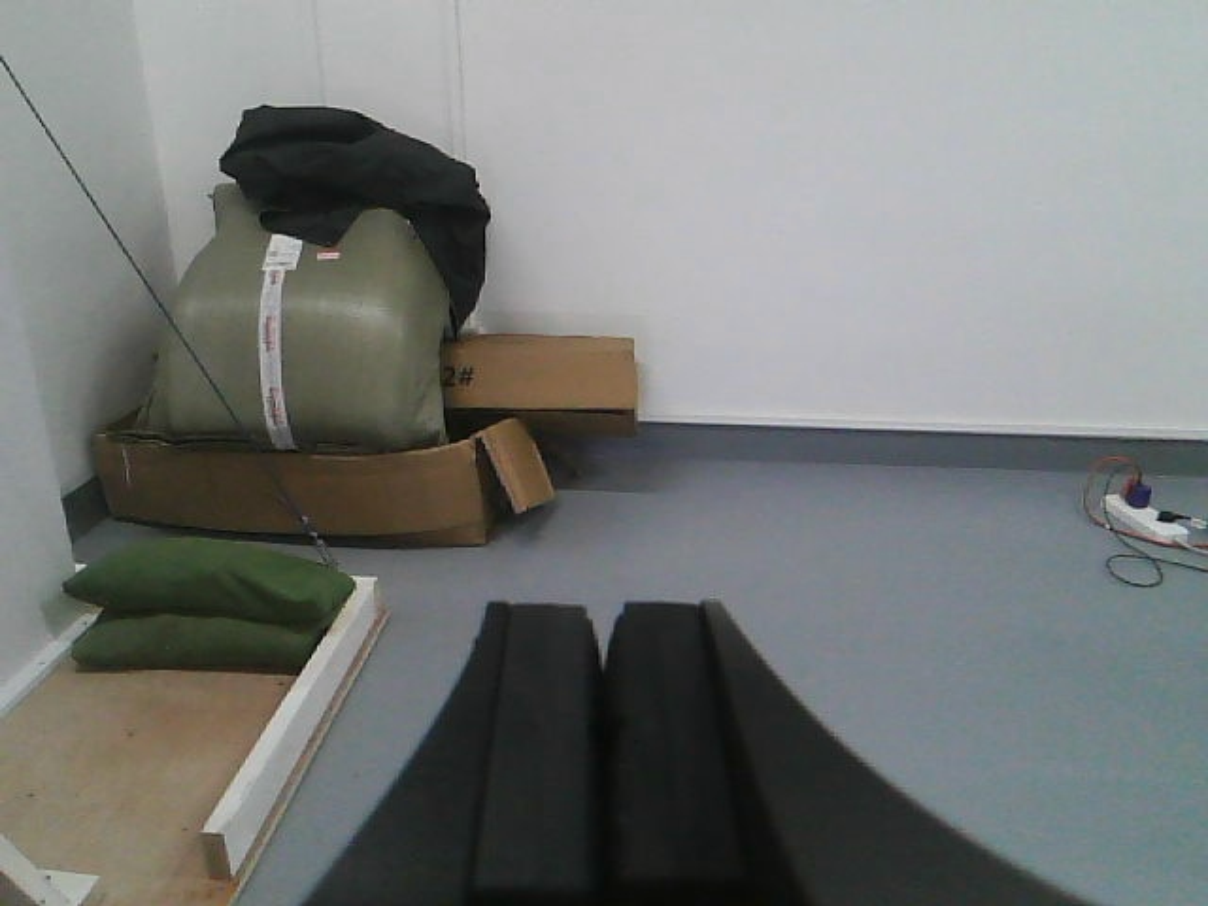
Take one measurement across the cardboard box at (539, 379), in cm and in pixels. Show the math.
Real span ≈ 23.6 cm
Endpoints: (538, 431), (541, 337)
Apparent span = √((541 - 538)² + (431 - 337)²) = 94 px
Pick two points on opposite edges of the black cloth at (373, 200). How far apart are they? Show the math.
Real span ≈ 58.9 cm
Endpoints: (239, 130), (483, 257)
Apparent span = √((483 - 239)² + (257 - 130)²) = 275 px
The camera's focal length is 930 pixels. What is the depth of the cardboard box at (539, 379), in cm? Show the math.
Depth = focal length · real span / apparent span = 930 · 23.6 / 94 = 233.5 cm
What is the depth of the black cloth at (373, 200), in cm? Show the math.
Depth = focal length · real span / apparent span = 930 · 58.9 / 275 = 199.2 cm
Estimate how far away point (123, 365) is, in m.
2.228
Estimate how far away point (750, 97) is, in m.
2.182
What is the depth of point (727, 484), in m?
2.348
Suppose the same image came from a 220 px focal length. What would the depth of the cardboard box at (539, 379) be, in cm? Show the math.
Depth = focal length · real span / apparent span = 220 · 23.6 / 94 = 55.2 cm
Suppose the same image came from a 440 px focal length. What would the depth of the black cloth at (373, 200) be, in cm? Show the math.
Depth = focal length · real span / apparent span = 440 · 58.9 / 275 = 94.2 cm
